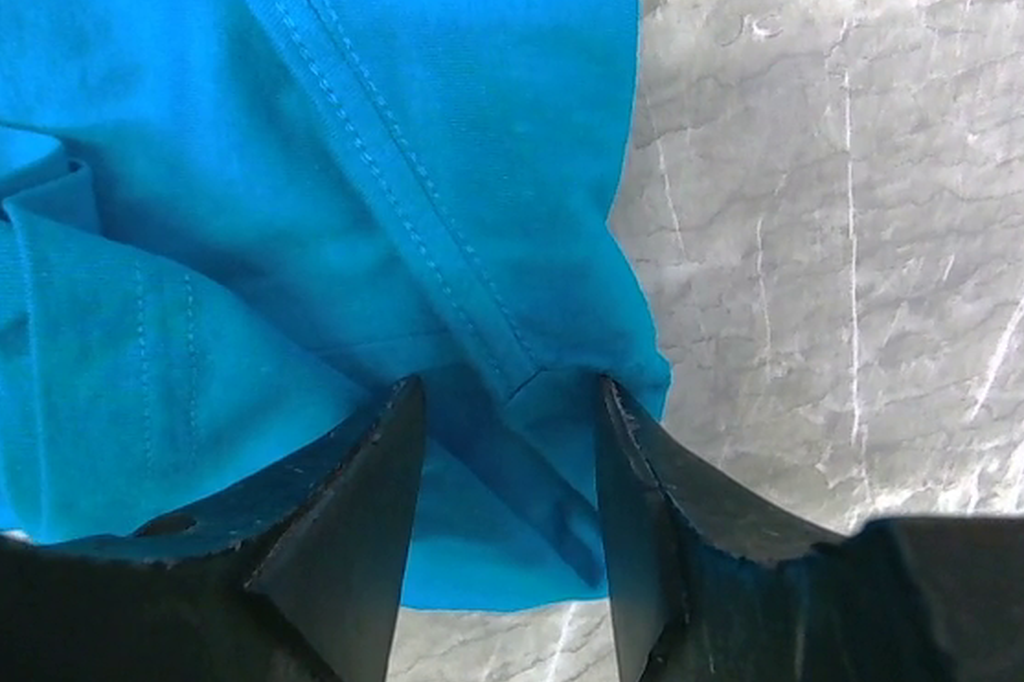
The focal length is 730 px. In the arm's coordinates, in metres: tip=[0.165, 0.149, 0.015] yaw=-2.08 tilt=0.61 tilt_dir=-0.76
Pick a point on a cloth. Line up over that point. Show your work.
Cloth: at (280, 135)
Where the gripper would land: (507, 400)
Gap right in the image: about -0.039 m
Gap up in the image: about 0.054 m
Image right, in the arm's axes = (cos(yaw), sin(yaw)) = (cos(-2.08), sin(-2.08)) = (-0.487, -0.873)
Image up, in the arm's axes = (-sin(yaw), cos(yaw)) = (0.873, -0.487)
Move = gap right * image right + gap up * image up = -0.039 * (-0.487, -0.873) + 0.054 * (0.873, -0.487) = (0.066, 0.008) m
Goal = tip + move = (0.165, 0.149) + (0.066, 0.008) = (0.231, 0.157) m
Distance to move = sqrt(0.066^2 + 0.008^2) = 0.066 m
Lined up before moving (within 0.02 m)? 0.066 >= 0.02, so no
